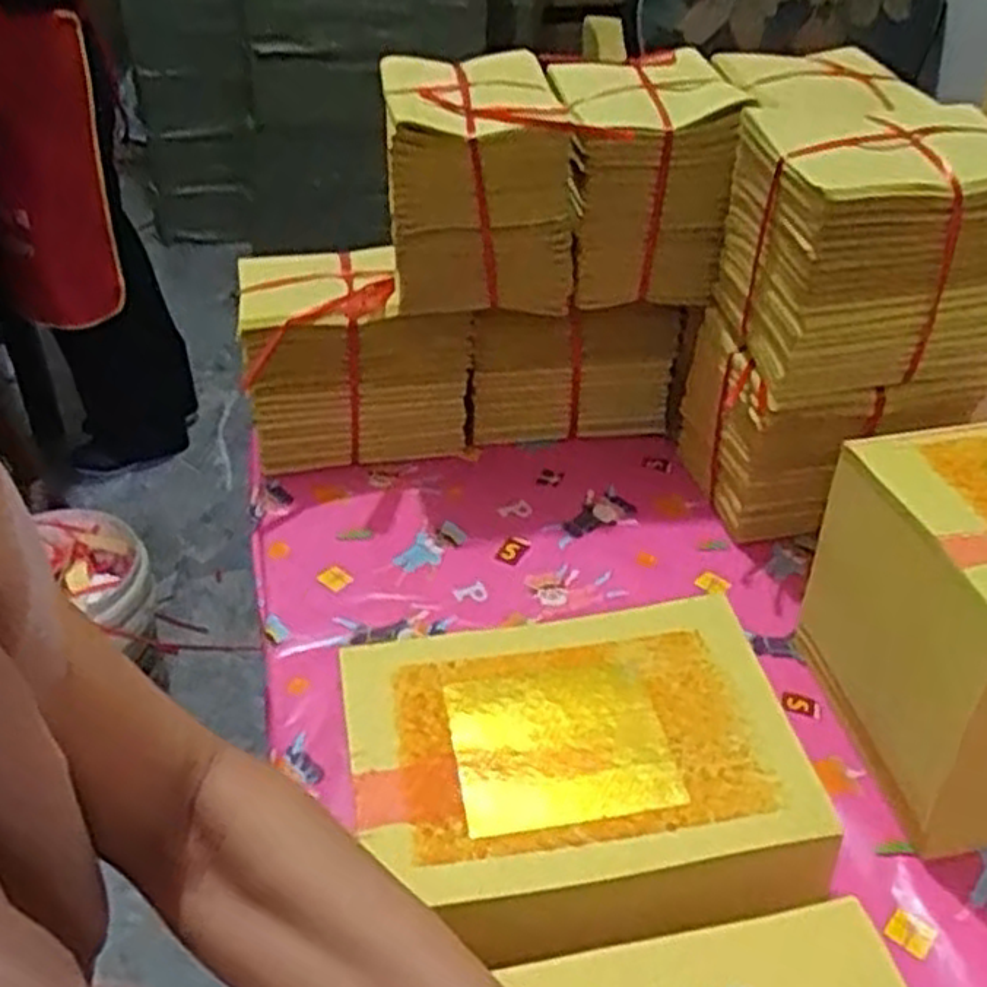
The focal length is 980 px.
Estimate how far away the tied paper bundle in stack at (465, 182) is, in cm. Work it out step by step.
Edge pixels: (477, 57), (477, 312)
Actual size ≈ 18.2 cm
Size in the image = 312 - 57 = 255 px
Depth = focal length * actual size / size in the image = 980 * 18.2 / 255 = 69.9 cm
